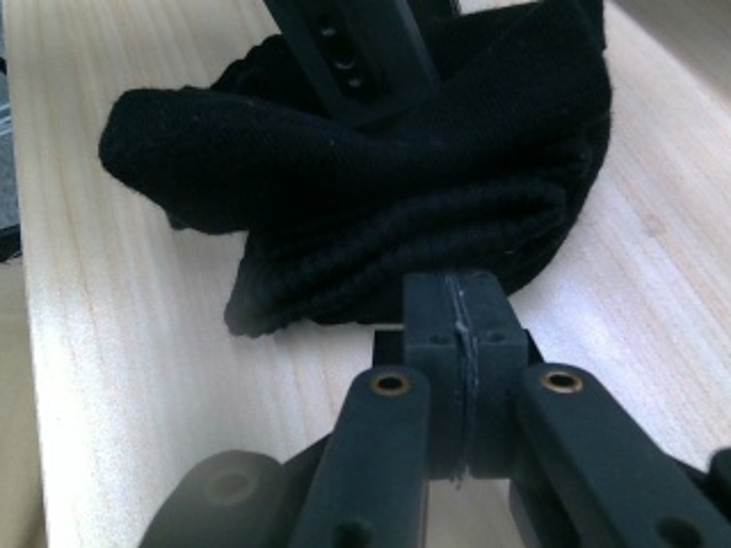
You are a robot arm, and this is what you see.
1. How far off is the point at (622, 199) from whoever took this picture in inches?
4.7
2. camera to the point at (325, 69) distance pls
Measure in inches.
3.4
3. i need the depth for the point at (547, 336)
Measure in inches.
4.3
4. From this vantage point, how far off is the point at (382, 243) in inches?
3.9
